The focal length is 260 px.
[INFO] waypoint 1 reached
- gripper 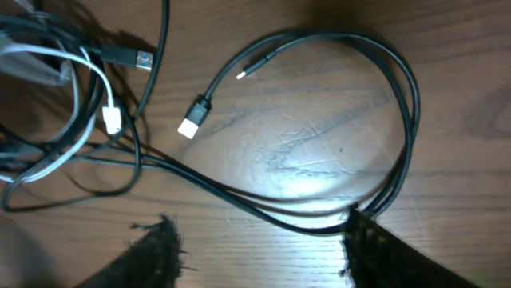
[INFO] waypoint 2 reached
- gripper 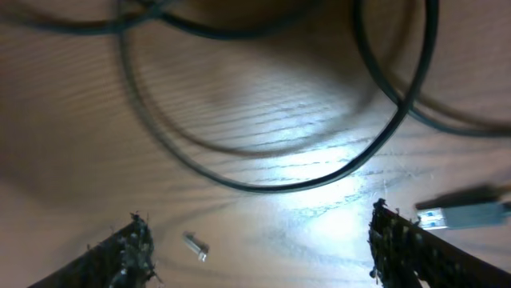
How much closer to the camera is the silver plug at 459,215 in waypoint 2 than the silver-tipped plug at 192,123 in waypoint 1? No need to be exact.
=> 3 in
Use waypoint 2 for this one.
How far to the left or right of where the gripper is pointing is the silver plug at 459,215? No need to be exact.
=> 5 in to the right
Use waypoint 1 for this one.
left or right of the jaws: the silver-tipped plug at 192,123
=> left
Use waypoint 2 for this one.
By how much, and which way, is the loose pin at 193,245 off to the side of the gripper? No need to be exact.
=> 2 in to the left
